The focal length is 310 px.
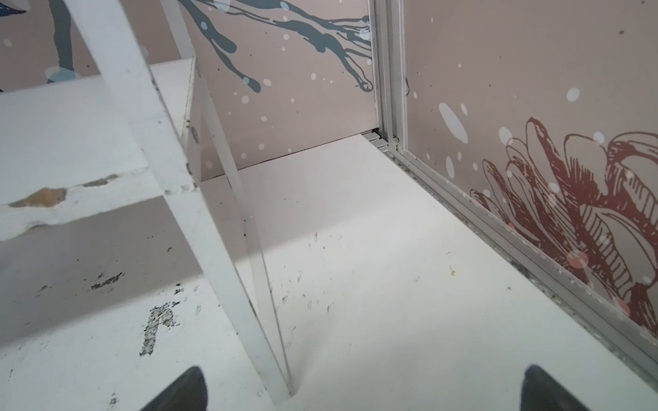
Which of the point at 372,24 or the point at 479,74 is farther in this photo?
the point at 372,24

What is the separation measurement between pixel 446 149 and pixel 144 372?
0.39m

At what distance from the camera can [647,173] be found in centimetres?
19.6

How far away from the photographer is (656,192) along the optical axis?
0.640ft

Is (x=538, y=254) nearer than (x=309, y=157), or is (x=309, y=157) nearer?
(x=538, y=254)

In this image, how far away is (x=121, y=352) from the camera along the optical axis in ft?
0.86

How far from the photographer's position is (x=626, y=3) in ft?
0.59

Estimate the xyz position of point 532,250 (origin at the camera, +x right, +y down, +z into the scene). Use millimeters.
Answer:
(218, 45, 314)

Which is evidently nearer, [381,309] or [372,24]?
[381,309]

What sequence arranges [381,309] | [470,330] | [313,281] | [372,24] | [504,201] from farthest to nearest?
[372,24] → [504,201] → [313,281] → [381,309] → [470,330]

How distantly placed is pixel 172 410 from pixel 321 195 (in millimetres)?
307

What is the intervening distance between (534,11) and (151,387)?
1.293 ft

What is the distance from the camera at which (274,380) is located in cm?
19.5

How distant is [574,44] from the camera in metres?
0.22

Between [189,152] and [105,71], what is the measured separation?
0.114 ft

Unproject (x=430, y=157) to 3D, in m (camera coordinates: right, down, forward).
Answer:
(0.158, -0.069, 0.468)

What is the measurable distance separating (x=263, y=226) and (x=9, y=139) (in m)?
0.21

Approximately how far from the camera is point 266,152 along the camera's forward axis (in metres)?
0.51

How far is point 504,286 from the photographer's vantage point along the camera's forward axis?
0.24 metres

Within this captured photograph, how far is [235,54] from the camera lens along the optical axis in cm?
43.7

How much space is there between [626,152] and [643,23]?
80 millimetres

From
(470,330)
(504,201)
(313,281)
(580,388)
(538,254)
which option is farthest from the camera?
(504,201)

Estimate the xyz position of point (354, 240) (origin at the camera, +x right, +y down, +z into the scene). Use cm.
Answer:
(2.7, 3.2, 31.0)
